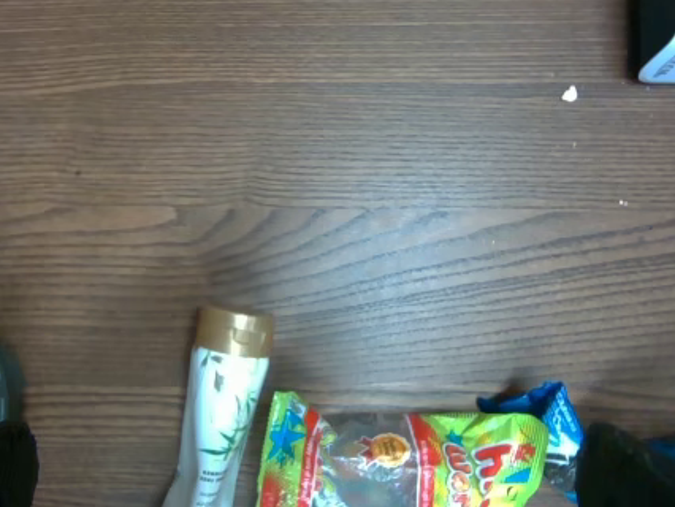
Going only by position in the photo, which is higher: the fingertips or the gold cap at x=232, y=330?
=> The gold cap at x=232, y=330 is higher in the photo.
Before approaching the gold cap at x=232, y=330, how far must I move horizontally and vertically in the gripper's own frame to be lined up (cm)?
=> Move 4.0 cm left and 9.4 cm down.
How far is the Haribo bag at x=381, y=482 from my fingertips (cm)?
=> Around 23.6 cm, I'd say.
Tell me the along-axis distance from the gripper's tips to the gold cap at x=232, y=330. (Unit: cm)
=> Estimated 18.4 cm.
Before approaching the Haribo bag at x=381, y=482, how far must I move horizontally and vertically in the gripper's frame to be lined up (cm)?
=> Go 4.8 cm right and 17.8 cm down.
